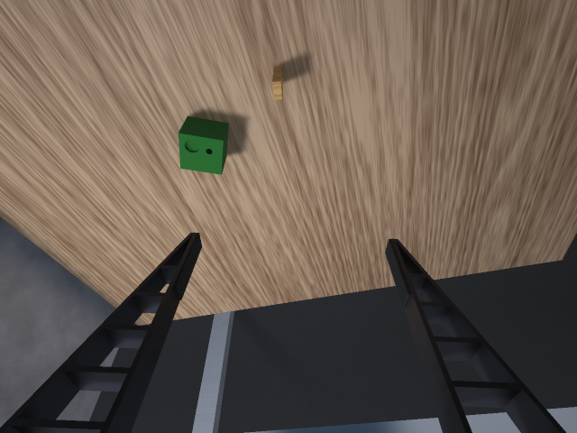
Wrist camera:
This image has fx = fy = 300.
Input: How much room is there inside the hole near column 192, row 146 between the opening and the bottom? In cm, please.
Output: 0.4
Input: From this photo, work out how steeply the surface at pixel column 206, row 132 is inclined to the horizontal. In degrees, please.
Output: 90
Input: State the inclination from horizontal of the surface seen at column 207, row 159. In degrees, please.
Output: 0
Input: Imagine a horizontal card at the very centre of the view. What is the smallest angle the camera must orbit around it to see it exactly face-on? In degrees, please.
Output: 43
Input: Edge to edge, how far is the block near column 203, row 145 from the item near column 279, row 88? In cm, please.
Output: 9.2
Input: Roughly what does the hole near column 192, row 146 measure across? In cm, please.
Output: 2.0
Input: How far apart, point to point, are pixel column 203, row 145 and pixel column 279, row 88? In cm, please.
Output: 13.4
